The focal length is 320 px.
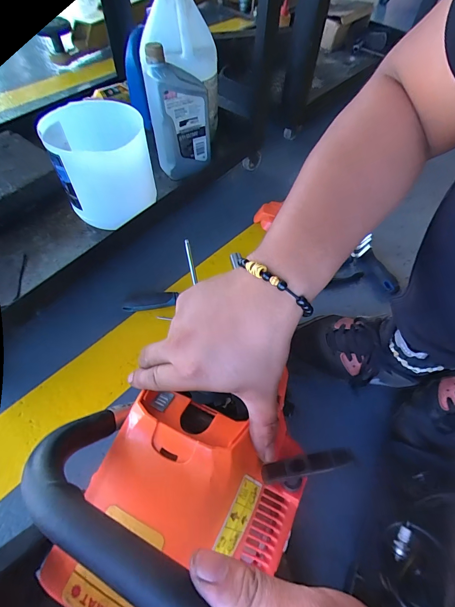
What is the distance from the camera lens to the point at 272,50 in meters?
0.91

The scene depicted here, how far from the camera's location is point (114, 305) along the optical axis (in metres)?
0.56

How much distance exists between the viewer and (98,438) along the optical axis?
10.46 inches

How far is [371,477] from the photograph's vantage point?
448mm

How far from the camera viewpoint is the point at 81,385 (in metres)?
0.49

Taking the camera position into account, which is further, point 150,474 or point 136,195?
point 136,195

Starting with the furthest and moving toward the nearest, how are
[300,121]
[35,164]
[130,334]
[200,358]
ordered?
[300,121]
[35,164]
[130,334]
[200,358]

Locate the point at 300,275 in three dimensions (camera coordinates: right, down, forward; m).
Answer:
(0.053, -0.021, 0.232)

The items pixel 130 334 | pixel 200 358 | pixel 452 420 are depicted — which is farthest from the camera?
pixel 130 334

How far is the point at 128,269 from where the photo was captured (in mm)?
559

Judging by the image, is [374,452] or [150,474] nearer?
[150,474]

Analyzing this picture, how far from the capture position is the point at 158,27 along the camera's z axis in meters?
0.58

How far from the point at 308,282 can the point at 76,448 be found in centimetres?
21.7

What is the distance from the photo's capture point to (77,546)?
166 mm

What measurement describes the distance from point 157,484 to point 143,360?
96 mm

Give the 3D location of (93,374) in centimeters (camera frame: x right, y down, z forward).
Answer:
(-21.4, 11.3, 50.8)

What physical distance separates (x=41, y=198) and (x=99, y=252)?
219 millimetres

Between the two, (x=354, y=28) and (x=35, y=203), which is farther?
(x=354, y=28)

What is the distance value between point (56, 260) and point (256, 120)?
0.57m

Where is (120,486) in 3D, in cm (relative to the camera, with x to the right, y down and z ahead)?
(-8.2, 14.0, 24.5)

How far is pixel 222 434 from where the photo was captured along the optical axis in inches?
10.36

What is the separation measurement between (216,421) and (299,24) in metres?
0.94

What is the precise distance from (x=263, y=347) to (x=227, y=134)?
0.67 meters
